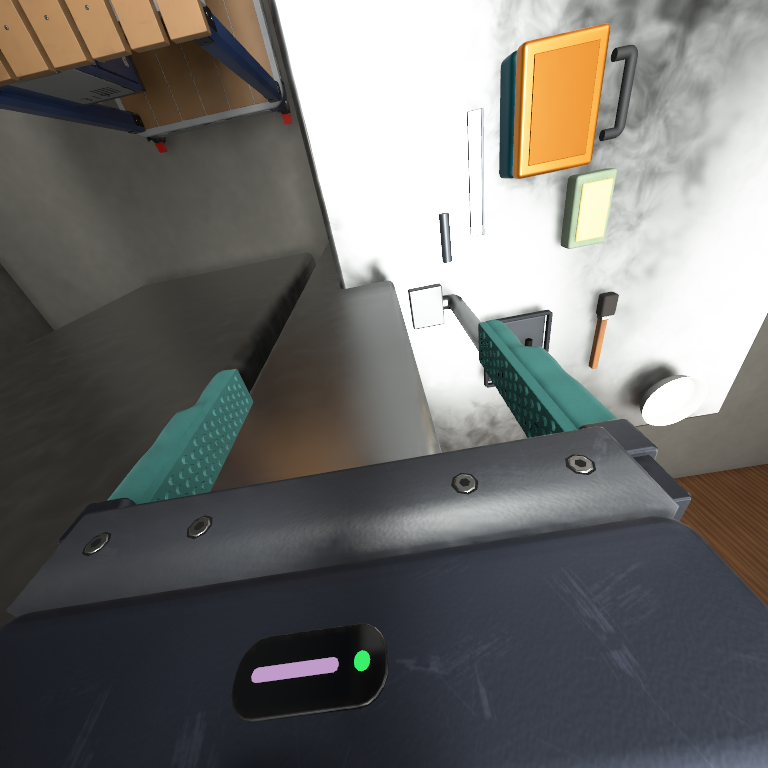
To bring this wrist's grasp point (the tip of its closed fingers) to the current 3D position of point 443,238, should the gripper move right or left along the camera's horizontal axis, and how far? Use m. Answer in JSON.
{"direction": "right", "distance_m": 0.142}

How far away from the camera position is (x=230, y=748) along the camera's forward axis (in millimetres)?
35

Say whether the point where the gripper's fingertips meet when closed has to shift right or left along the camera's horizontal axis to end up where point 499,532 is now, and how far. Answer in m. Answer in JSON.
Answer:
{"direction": "right", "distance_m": 0.029}

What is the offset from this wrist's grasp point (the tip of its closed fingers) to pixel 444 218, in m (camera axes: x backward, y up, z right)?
(-0.534, 0.341, 0.139)

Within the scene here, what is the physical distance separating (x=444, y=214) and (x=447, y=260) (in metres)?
0.094

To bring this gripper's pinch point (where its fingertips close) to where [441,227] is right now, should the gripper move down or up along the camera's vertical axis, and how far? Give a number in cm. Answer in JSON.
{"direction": "up", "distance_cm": 32.8}

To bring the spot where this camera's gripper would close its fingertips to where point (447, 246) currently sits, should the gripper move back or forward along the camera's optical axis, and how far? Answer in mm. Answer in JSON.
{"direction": "forward", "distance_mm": 564}

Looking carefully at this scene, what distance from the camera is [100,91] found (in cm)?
77.3

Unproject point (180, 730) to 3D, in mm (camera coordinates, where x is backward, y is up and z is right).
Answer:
(-37, -40, -23)

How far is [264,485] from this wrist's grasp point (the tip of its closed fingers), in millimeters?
91

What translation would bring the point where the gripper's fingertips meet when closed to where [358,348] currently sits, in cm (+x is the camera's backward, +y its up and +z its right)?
(-34.2, 4.5, -2.8)

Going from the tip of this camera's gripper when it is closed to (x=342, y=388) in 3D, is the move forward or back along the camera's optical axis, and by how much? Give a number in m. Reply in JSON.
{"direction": "forward", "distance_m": 0.256}

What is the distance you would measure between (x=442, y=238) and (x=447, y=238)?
1.1 cm

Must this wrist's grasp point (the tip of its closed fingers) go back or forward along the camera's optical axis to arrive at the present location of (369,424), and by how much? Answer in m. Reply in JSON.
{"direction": "forward", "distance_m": 0.188}

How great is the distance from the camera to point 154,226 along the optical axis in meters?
1.428

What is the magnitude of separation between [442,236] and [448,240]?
0.052 feet

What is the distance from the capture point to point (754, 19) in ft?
1.844

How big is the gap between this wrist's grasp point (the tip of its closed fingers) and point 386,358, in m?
0.302

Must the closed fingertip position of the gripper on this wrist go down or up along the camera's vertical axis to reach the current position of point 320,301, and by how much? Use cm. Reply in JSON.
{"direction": "up", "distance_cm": 17.6}

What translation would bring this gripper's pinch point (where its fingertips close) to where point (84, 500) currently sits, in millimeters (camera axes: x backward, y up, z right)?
(-213, -141, -326)
